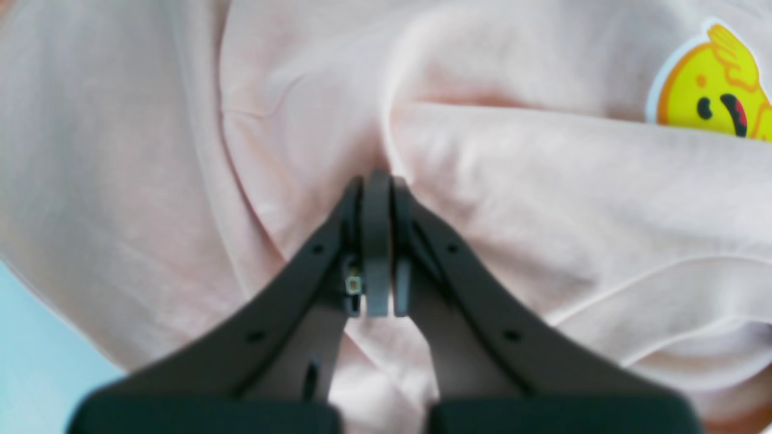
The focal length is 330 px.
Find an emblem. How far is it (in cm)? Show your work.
Pixel: (712, 90)
Endpoints: (707, 130), (724, 25)
Size in pixels = sqrt((724 - 707)**2 + (130 - 25)**2) = 106 px
True size ~ 4.8 cm
Depth = focal length * true size / size in pixels = 330 * 4.8 / 106 = 14.9 cm
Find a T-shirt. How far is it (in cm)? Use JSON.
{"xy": [541, 181], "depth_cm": 15.4}
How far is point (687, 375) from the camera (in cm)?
15.7
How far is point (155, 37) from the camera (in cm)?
14.2
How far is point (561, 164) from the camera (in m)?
0.153
